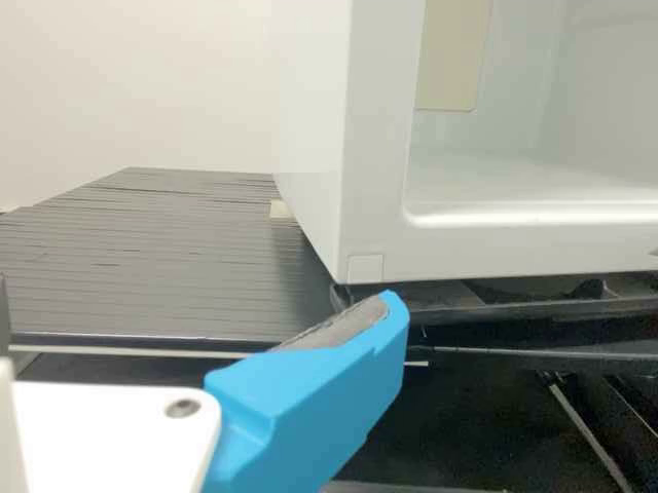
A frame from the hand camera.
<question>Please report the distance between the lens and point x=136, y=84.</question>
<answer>About 86.2 centimeters.</answer>
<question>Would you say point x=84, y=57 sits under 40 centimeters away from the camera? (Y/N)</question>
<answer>N.</answer>
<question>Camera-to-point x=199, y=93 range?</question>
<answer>About 86.7 centimeters.</answer>
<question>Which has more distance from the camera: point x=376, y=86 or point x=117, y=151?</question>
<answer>Point x=117, y=151.</answer>
